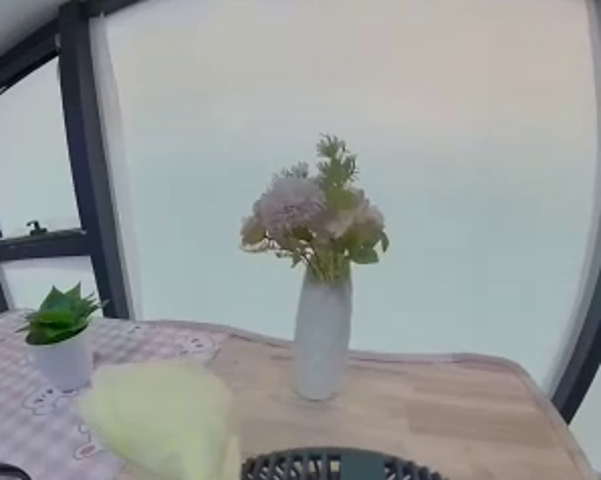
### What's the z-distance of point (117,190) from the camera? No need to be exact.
About 104 cm

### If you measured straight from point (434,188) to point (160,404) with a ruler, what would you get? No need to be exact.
About 93 cm

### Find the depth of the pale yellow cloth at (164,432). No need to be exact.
About 9 cm

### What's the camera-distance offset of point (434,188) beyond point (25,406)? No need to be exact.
About 61 cm

